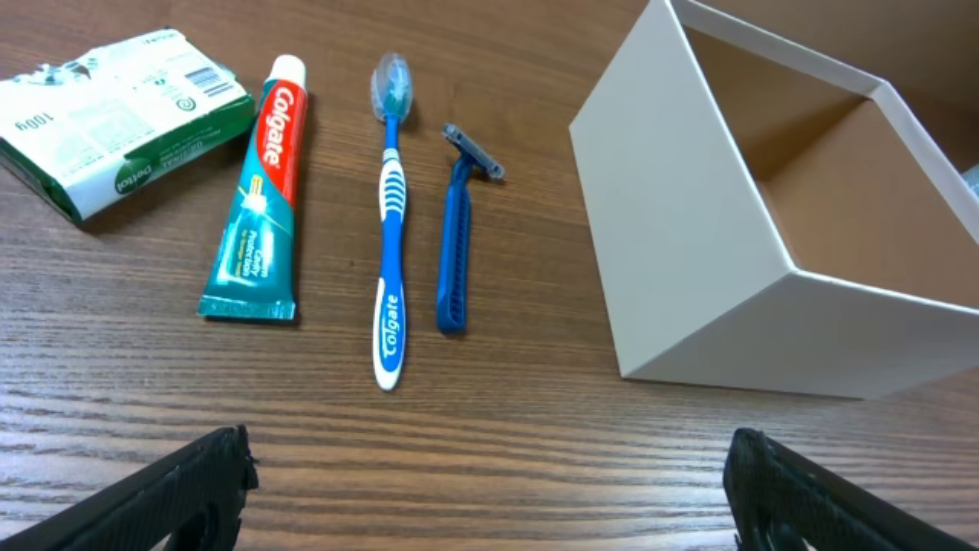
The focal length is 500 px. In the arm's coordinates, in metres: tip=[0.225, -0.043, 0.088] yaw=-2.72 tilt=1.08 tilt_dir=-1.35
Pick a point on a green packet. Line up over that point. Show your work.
Green packet: pixel (110, 117)
Where the gripper would land: (385, 522)
Offset right in the image: about -0.128 m
Offset up in the image: about 0.130 m
Image right, in the arm's axes = (cos(yaw), sin(yaw)) = (cos(-2.72), sin(-2.72)) = (-0.912, -0.409)
Image up, in the arm's axes = (-sin(yaw), cos(yaw)) = (0.409, -0.912)
Move = offset right * image right + offset up * image up = -0.128 * (-0.912, -0.409) + 0.130 * (0.409, -0.912) = (0.170, -0.066) m
Goal = tip + move = (0.225, -0.043) + (0.170, -0.066) = (0.395, -0.109) m
Distance to move = sqrt(0.170^2 + (-0.066)^2) = 0.182 m
Lined up already (within 0.02 m)? 0.182 >= 0.02, so no
